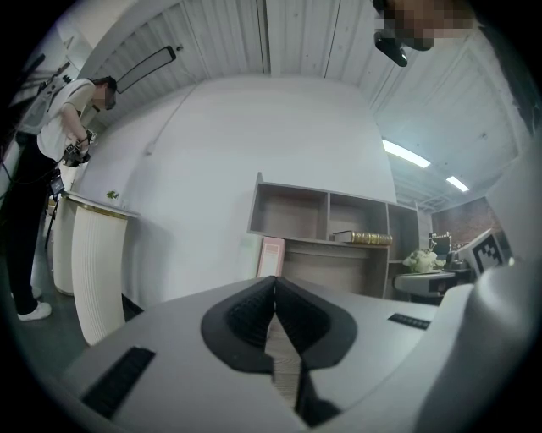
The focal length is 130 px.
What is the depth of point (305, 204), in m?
0.637
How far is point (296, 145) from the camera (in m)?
0.738
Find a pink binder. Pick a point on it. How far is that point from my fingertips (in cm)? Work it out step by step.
Where the fingertips would meet: pixel (281, 274), depth ~ 11.0 cm
Pink binder: pixel (269, 257), depth ~ 34.1 cm
Ahead = object depth - fingertip depth = 34.1 - 11.0 = 23.1 cm
Right of the fingertips ~ -1.6 cm
Down from the fingertips ~ 6.1 cm
Straight-line distance = sqrt(ahead**2 + right**2 + down**2) = sqrt(23.1**2 + (-1.6)**2 + 6.1**2) = 23.9 cm
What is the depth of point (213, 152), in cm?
74.7
